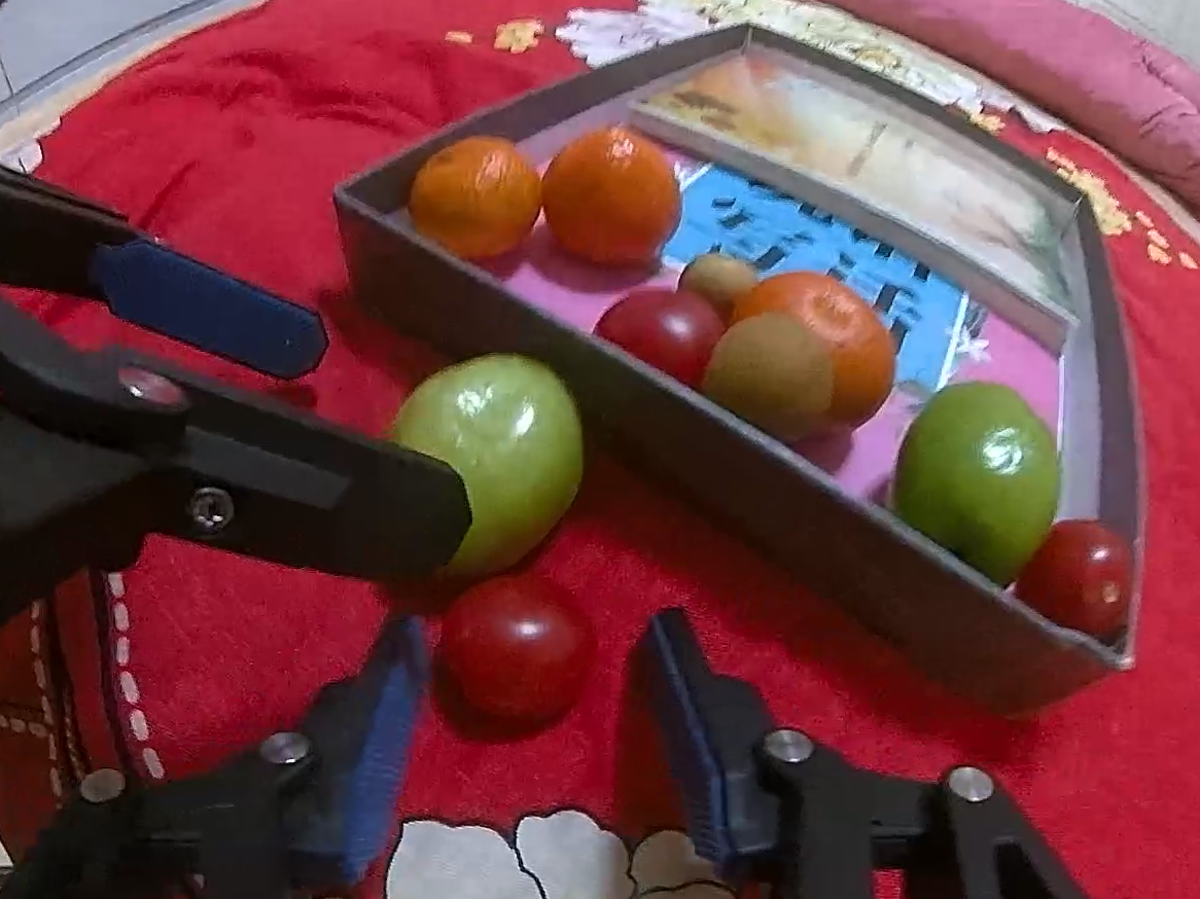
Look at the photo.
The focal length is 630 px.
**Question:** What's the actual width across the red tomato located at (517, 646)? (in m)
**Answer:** A grasp on the red tomato located at (517, 646) requires a jaw opening of about 0.026 meters.

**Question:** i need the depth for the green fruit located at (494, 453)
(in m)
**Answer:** Measured from the camera, the green fruit located at (494, 453) is 0.117 meters away.

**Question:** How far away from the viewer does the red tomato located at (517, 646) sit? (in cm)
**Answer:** The red tomato located at (517, 646) sits 10.8 centimeters from the camera.

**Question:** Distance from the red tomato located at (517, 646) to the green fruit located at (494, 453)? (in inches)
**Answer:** The segment joining the green fruit located at (494, 453) and the red tomato located at (517, 646) has a length of 1.4 inches.

